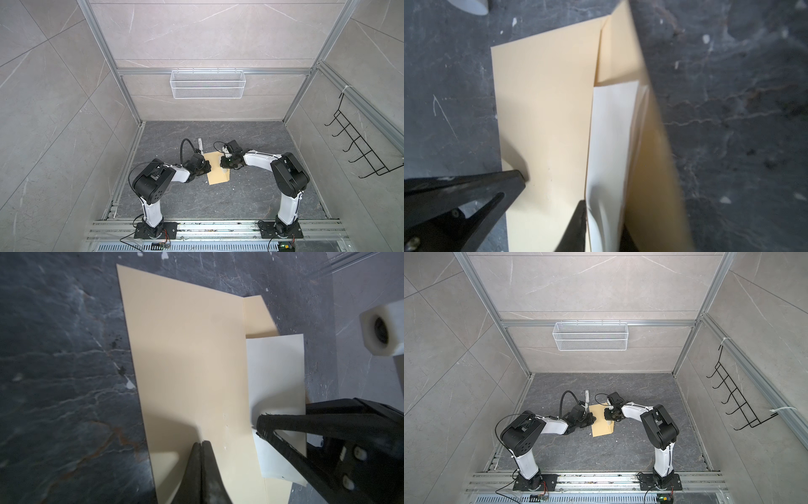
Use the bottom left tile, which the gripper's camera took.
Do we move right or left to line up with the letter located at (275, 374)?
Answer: right
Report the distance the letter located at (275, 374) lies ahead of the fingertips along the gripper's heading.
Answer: 0.056m
